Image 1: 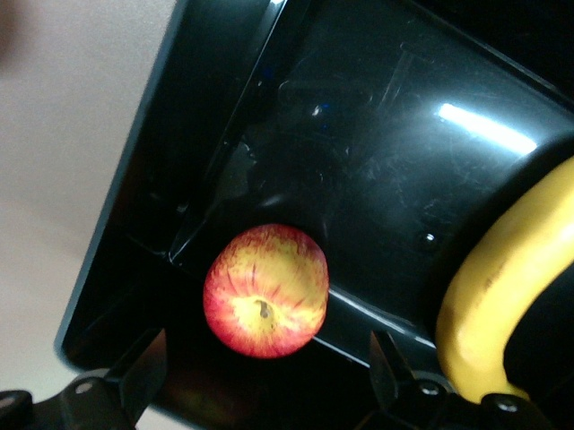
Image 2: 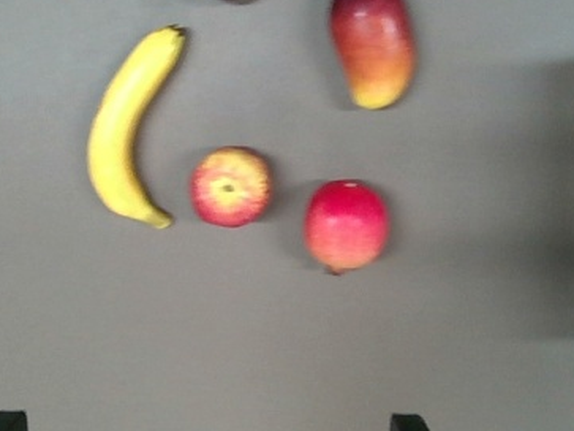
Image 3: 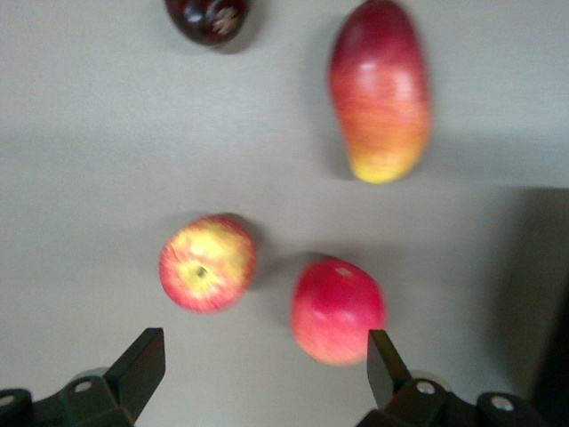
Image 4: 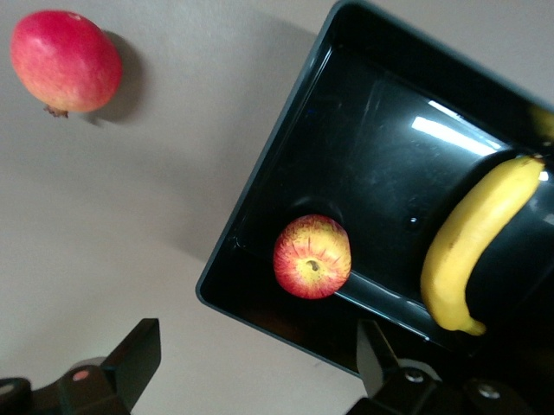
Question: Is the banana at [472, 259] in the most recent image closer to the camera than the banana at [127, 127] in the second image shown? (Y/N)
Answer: Y

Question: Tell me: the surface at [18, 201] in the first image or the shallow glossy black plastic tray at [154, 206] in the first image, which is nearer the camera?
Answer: shallow glossy black plastic tray at [154, 206] in the first image

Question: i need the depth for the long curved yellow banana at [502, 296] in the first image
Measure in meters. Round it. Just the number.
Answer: 0.19

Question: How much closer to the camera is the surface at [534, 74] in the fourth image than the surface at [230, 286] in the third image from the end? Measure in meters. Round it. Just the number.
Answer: 0.33

